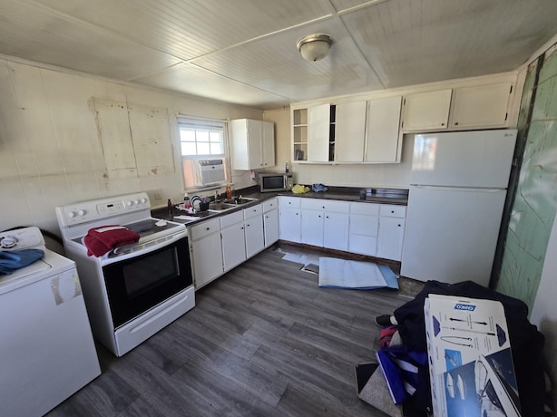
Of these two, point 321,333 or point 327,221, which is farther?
point 327,221

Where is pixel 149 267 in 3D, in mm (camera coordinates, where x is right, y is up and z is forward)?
(-1060, -488, 1952)

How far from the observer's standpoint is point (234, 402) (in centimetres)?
148

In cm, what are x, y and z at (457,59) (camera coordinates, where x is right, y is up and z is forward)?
(151, 126, 202)

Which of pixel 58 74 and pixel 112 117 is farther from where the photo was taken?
pixel 112 117

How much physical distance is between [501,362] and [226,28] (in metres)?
2.26

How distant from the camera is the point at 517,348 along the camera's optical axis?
1.19m

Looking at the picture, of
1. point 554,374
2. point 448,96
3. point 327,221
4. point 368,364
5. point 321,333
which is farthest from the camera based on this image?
point 327,221

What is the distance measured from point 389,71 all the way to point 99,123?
2.74 m

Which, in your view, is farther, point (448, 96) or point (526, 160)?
point (448, 96)

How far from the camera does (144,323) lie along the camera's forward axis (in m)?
1.94

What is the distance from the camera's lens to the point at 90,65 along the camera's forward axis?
74.7 inches

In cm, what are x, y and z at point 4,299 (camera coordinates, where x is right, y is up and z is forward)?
(-142, -48, 124)

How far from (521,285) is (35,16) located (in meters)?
3.46

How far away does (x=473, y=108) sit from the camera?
2.56 m

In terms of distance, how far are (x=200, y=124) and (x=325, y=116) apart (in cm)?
170

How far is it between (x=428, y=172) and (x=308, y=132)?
67.3 inches

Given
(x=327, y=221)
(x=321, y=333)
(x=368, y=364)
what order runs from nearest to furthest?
(x=368, y=364) → (x=321, y=333) → (x=327, y=221)

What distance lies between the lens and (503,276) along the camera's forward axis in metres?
2.20

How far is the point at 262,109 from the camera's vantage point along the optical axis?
13.3ft

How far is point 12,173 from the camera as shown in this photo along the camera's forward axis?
1.74 m

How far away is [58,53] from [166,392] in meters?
2.42

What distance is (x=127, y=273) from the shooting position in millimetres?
1799
